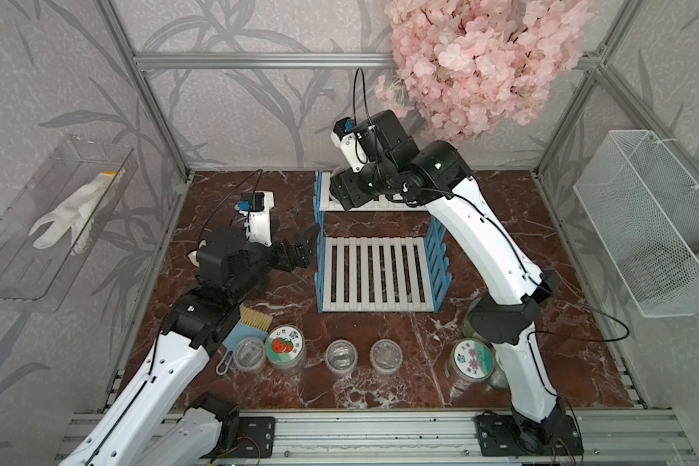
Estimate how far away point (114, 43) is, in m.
0.898
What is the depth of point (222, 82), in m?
1.028
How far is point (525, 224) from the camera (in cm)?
109.3
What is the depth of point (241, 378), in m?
0.829
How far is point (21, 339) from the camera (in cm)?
66.2
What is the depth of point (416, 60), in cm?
71.7
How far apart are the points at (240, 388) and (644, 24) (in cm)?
121.5
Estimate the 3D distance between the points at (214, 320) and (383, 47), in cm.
76.7
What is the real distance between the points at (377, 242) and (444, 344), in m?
0.307
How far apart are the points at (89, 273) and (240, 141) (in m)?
0.551
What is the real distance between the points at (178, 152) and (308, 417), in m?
0.864
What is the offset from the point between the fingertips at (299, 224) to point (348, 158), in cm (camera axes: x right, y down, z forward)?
9.5, -11.9, -7.4
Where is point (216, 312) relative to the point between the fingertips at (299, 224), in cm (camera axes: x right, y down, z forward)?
-8.9, 11.0, -20.1
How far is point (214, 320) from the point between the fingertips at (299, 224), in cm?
25.8
